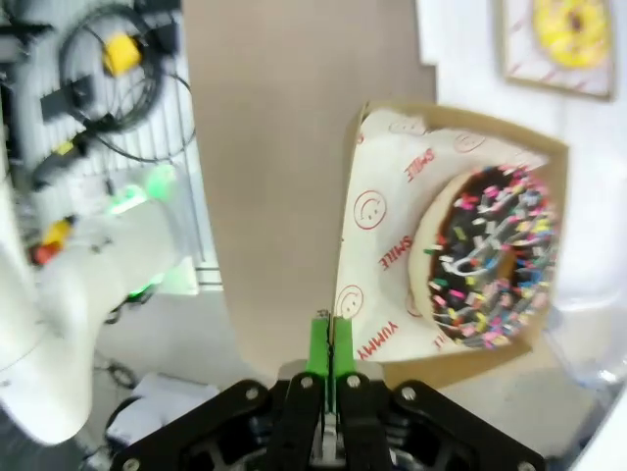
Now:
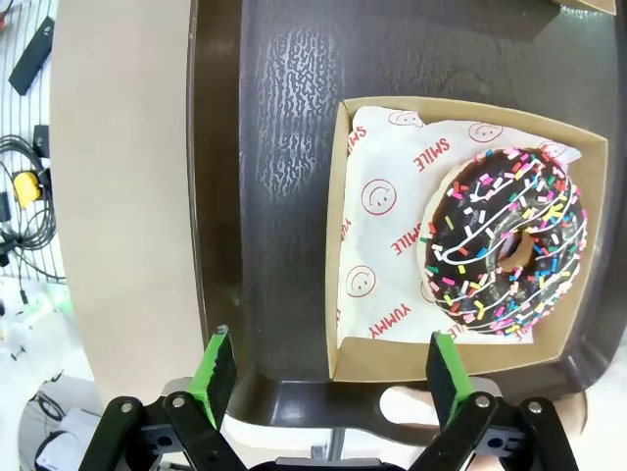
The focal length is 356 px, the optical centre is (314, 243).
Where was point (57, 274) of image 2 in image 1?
[156, 156]
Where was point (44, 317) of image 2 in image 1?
[136, 208]
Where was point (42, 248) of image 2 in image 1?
[138, 128]
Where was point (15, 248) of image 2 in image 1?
[98, 136]
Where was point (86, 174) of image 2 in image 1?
out of view
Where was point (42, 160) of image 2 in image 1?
[146, 17]
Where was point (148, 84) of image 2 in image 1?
out of view
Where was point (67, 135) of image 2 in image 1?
out of view
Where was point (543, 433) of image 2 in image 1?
on the gripper
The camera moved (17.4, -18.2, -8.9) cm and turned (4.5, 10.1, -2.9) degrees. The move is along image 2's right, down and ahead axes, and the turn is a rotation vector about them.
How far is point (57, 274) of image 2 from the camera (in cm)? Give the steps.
Match in image 1: (156, 156)
Lens distortion: too large to triangulate
Depth by eye ≈ 59.2 cm
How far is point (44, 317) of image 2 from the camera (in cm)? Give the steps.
Match in image 1: (136, 208)
Lens distortion: too large to triangulate
Depth by eye ≈ 56.0 cm
